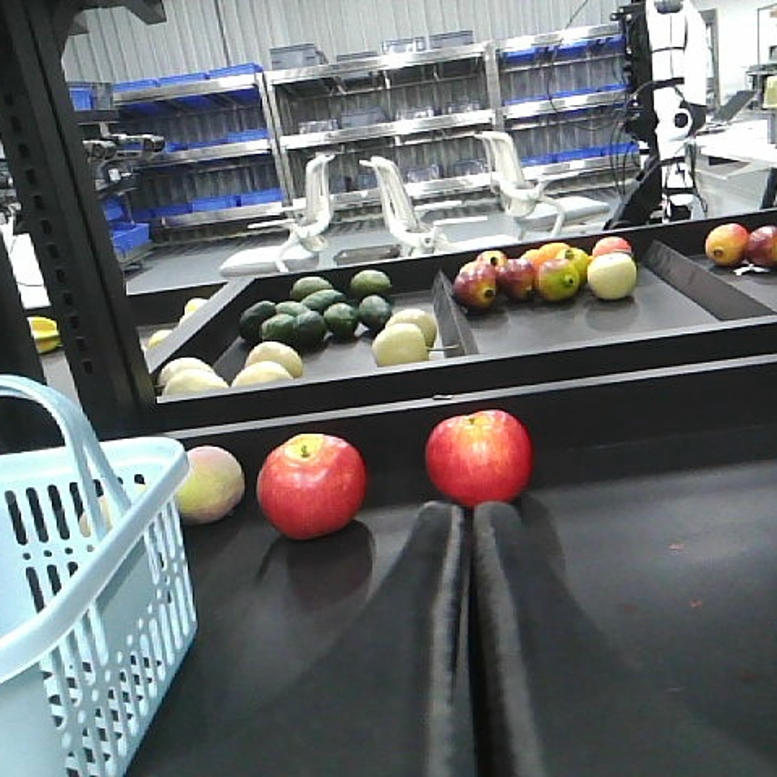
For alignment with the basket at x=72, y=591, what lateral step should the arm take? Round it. 0.20 m to the left
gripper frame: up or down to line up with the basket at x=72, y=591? down
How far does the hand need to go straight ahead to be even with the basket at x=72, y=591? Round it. roughly 0.24 m
